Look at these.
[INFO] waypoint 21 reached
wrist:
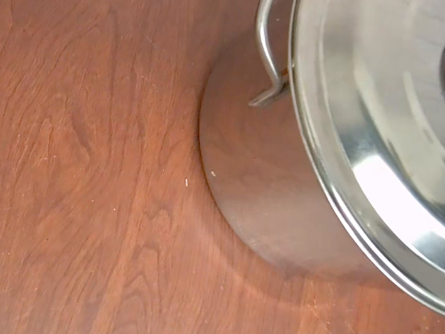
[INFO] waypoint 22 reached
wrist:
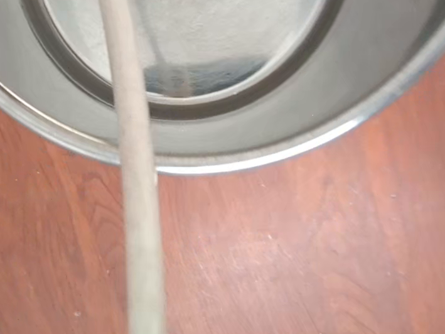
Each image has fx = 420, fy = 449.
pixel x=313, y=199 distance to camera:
36.8 centimeters
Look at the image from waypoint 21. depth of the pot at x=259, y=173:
30.8 centimeters
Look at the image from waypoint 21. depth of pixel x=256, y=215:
34.3 centimeters
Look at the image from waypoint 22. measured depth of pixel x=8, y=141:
32.7 centimeters
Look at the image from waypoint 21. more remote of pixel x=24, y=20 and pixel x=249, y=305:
Pixel x=249, y=305
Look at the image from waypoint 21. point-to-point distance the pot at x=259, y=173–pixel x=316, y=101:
8.2 centimeters
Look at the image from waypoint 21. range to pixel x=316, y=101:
24.0 centimeters
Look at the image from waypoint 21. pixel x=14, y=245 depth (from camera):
30.9 centimeters
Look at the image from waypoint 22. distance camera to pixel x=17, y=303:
35.9 centimeters
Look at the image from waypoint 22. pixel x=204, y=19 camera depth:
31.7 centimeters
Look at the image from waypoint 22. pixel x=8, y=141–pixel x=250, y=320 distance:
25.0 centimeters
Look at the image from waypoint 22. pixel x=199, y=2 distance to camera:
31.4 centimeters
